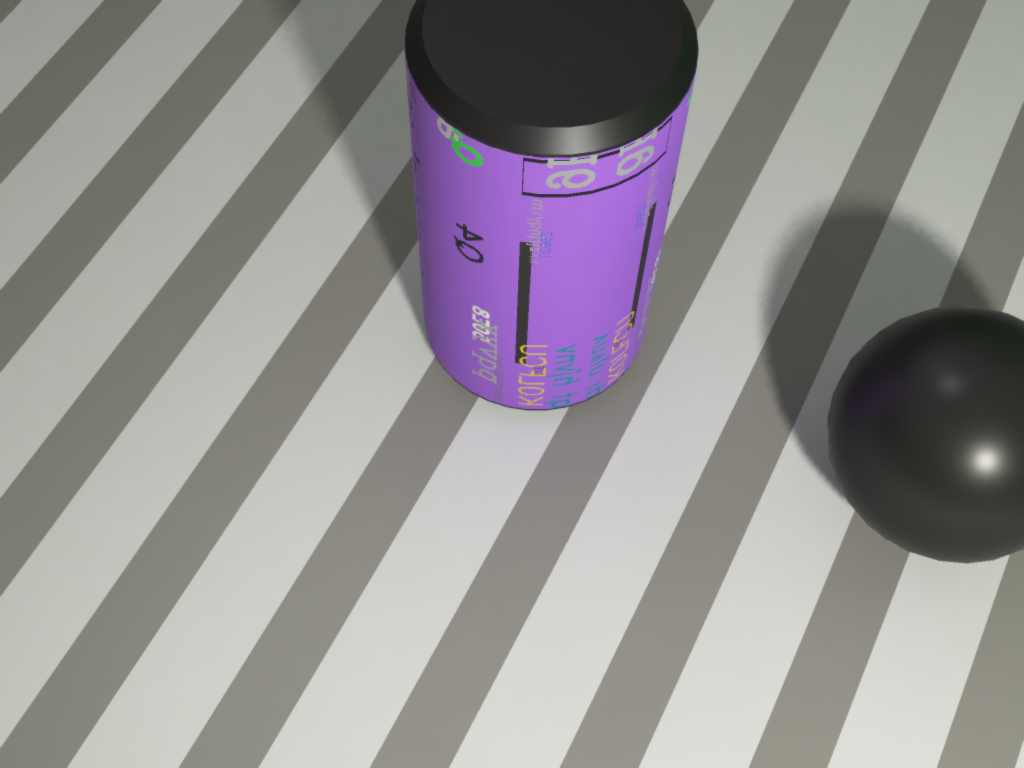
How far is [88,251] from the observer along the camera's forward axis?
41.3 cm

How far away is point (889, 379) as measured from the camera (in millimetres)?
330

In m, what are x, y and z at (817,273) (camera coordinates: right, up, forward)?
(0.094, 0.034, 0.414)

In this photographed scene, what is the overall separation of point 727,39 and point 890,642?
0.217 m

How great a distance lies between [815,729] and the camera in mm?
344

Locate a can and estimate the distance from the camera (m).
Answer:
[543, 184], 0.294 m

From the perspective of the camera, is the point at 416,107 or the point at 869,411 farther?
the point at 869,411

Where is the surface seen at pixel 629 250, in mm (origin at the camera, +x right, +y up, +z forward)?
(29, 33, 328)

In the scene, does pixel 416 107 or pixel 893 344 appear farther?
pixel 893 344

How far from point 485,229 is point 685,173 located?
138 millimetres

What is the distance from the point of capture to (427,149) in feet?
1.008

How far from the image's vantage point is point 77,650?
0.351 meters

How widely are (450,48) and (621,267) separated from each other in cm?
7.1

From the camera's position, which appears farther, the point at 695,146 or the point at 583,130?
the point at 695,146

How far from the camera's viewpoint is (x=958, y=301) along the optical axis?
410mm

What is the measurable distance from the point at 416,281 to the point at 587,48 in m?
0.131

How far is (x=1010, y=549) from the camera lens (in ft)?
1.094

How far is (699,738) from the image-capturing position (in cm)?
34.3
